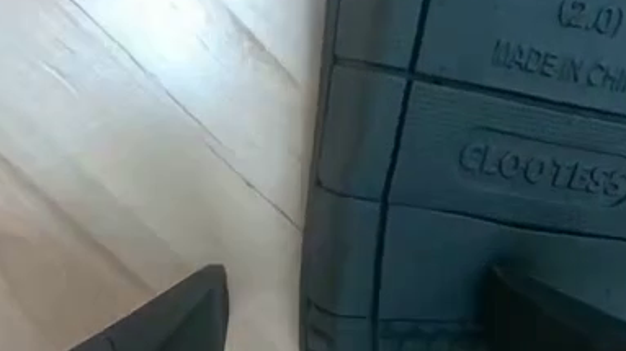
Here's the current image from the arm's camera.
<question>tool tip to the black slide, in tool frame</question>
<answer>right: 3.3 centimeters, then up: 5.0 centimeters, then back: 0.5 centimeters</answer>
